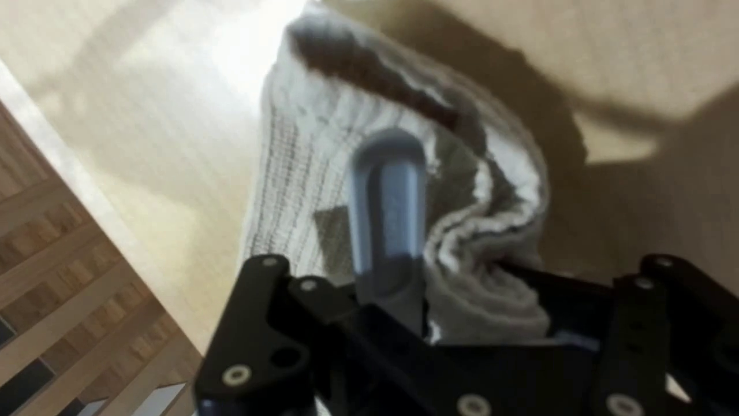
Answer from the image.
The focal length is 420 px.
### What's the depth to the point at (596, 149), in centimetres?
13.0

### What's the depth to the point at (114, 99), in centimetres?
16.1

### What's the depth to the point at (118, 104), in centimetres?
16.2

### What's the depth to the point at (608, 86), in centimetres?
12.1

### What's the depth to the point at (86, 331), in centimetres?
37.4

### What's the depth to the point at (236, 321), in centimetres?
9.7

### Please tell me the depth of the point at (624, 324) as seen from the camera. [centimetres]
9.1

